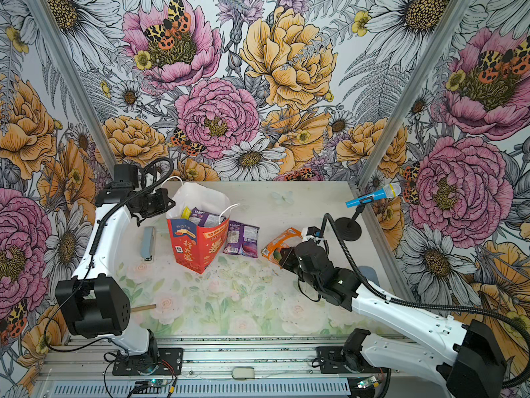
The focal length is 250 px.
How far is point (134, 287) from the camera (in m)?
0.907
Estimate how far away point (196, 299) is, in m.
0.879
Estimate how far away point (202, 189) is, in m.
0.871
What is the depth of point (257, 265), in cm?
96.5
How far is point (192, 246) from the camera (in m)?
0.837
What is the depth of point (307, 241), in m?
0.640
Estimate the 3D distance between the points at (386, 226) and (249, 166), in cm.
65.9
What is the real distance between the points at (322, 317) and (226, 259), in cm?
38.8
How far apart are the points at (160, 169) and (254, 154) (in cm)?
45.7
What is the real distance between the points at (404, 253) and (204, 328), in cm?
81.1
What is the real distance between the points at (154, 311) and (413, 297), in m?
0.938
